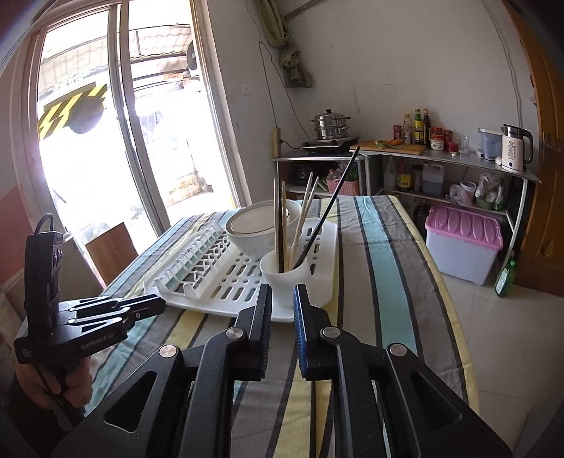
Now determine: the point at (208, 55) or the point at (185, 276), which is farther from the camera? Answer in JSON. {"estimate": "point at (208, 55)"}
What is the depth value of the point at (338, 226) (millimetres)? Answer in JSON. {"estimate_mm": 492}
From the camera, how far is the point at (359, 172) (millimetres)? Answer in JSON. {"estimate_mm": 1230}
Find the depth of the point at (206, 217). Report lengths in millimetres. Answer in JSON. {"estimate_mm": 717}
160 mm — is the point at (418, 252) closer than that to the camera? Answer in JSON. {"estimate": false}
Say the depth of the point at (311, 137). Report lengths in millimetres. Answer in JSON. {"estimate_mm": 1805}
